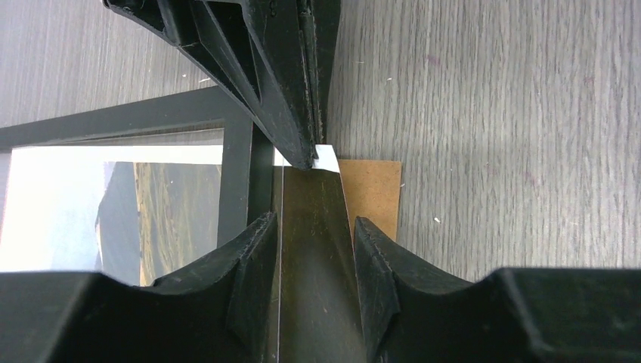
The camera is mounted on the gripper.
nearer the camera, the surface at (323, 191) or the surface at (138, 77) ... the surface at (323, 191)
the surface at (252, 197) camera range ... 173 mm
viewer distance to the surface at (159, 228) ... 232 mm
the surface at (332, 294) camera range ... 170 mm
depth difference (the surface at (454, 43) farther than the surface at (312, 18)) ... 37 mm
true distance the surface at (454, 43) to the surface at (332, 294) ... 140 mm
